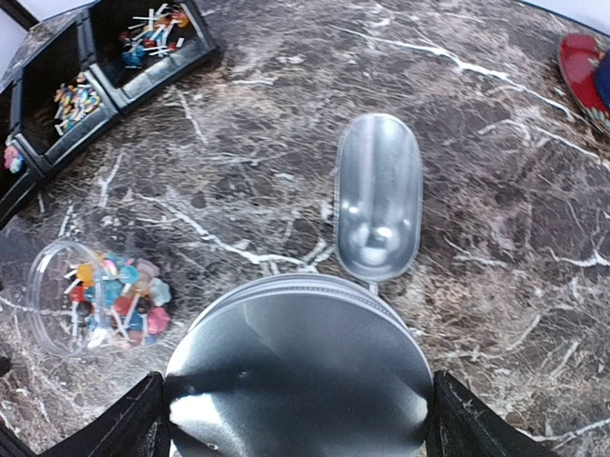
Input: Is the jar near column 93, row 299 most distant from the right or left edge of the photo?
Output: Right
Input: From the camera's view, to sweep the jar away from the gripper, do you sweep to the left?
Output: Yes
